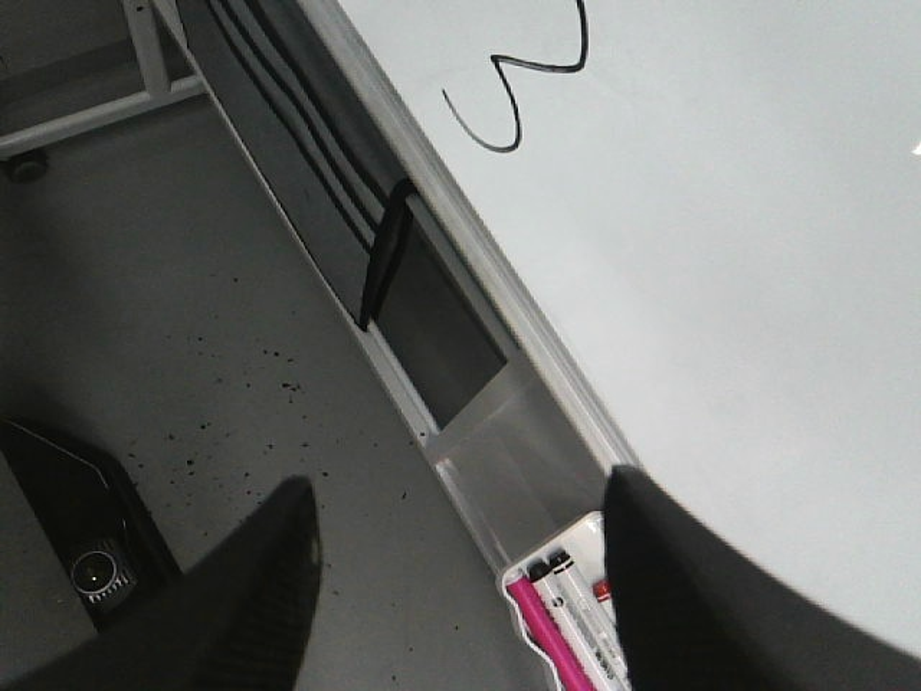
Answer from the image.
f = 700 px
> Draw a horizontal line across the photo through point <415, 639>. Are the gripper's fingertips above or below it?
Above.
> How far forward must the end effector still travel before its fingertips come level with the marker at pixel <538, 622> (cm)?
24.8 cm.
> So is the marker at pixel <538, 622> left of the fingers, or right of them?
Right.
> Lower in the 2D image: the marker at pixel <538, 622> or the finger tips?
The marker at pixel <538, 622>.
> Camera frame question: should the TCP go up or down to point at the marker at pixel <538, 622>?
Down.
